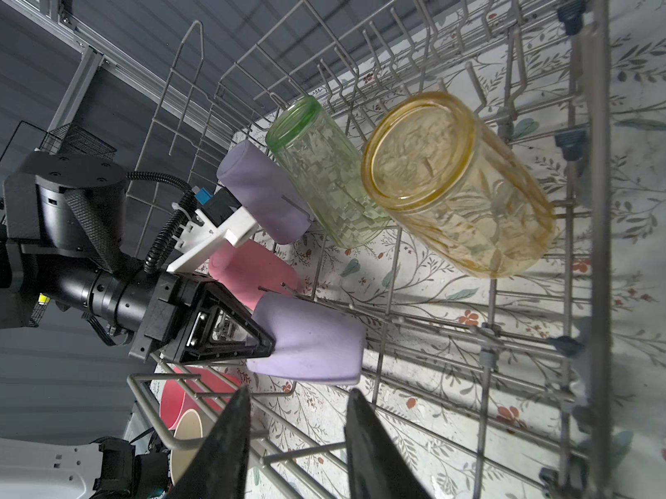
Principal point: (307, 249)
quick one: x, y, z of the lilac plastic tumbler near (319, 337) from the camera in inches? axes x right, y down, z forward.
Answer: (0.7, 3.1, 10.1)
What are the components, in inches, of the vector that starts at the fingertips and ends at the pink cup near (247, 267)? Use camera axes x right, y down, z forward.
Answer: (-2.5, -1.0, 9.2)
